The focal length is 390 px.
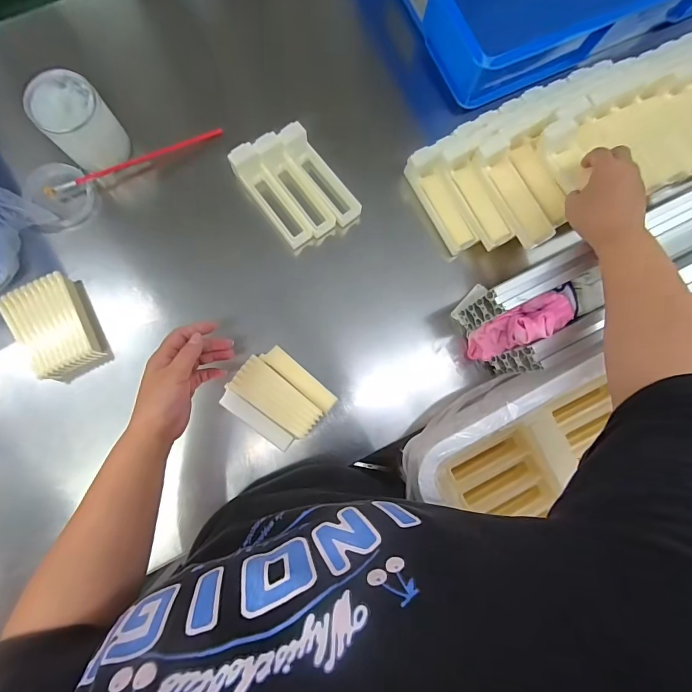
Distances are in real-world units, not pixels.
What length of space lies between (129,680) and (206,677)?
0.041 meters

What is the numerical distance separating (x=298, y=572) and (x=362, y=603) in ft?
0.158

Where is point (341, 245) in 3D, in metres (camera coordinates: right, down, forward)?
(-0.011, -0.276, 1.065)

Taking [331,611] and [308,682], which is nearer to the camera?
[308,682]

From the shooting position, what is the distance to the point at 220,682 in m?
0.200

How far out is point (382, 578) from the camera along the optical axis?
0.226m

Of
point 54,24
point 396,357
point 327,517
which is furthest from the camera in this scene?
point 54,24

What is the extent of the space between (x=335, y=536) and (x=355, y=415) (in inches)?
32.50

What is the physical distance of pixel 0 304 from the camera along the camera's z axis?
19.23 inches

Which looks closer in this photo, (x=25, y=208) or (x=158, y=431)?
(x=158, y=431)

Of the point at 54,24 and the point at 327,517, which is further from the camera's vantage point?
the point at 54,24

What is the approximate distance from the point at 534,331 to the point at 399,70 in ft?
1.828

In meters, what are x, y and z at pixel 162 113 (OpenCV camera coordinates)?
(-0.931, -1.176, 1.960)

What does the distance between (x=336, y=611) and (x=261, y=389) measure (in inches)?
12.28

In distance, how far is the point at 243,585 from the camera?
0.244 meters

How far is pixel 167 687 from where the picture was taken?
7.82 inches

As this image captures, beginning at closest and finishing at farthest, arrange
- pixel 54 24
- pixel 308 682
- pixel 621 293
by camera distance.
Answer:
pixel 308 682 → pixel 621 293 → pixel 54 24

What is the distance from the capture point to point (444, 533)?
9.81 inches

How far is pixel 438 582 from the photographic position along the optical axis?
21.7 centimetres

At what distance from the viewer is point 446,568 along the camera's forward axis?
225mm

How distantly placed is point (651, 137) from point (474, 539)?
1.842 ft

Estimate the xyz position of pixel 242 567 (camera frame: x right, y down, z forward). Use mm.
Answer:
(-68, 146, 255)

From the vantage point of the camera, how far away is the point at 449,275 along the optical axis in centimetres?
105.2
